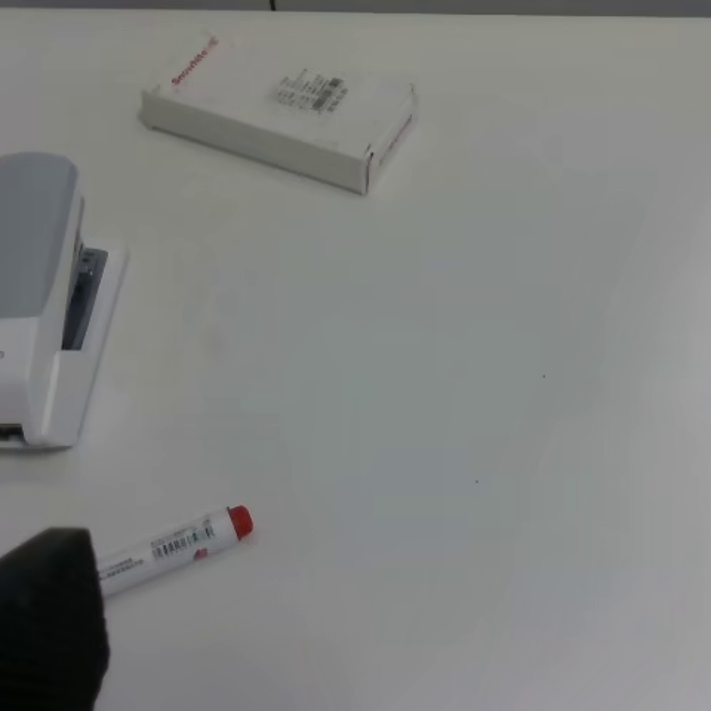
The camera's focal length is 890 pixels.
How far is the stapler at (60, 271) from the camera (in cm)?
42.1
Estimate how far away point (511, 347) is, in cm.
47.3
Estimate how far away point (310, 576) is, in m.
0.39
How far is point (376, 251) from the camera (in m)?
0.51
